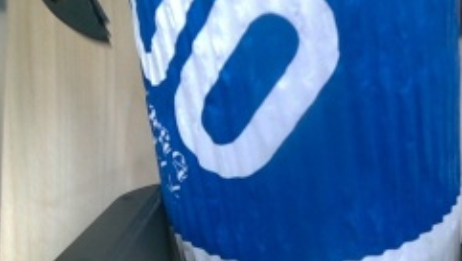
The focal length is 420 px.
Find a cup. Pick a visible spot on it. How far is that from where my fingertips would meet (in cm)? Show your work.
Where the fingertips would meet: at (312, 208), depth ~ 11.2 cm
Cup: at (298, 45), depth ~ 5.3 cm
Forward = object depth - fingertip depth = 5.3 - 11.2 = -5.9 cm
Right of the fingertips ~ -0.6 cm
Down from the fingertips ~ -2.4 cm
Straight-line distance = sqrt(forward**2 + right**2 + down**2) = sqrt((-5.9)**2 + (-0.6)**2 + (-2.4)**2) = 6.4 cm
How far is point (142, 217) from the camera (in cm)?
7.6
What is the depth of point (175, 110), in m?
0.061
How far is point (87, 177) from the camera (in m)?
0.201
